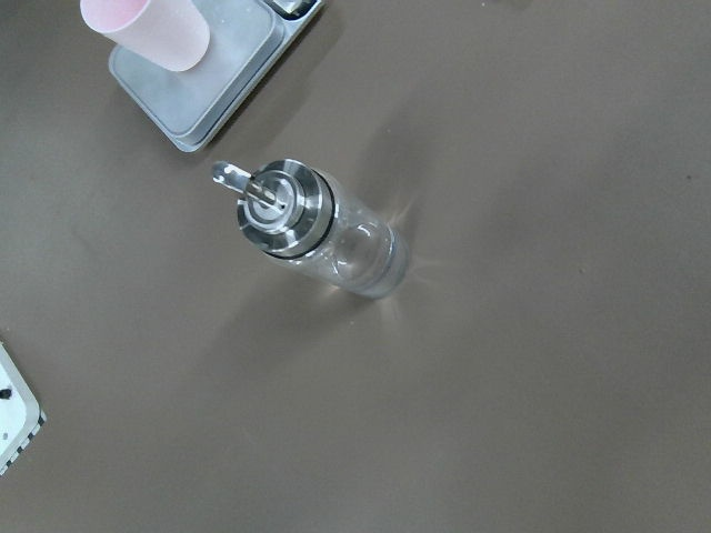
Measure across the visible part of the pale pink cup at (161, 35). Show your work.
Real size ≈ 9.0 cm
Edges: (106, 35), (209, 35)
Apparent size = 209 - 106 = 103 px
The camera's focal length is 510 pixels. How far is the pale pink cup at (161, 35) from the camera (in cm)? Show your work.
Depth = focal length · real size / apparent size = 510 · 9.0 / 103 = 44.6 cm
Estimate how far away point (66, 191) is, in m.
0.56
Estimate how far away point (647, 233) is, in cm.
35.6
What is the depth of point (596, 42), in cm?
38.7
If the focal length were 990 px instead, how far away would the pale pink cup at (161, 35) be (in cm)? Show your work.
Depth = focal length · real size / apparent size = 990 · 9.0 / 103 = 86.5 cm
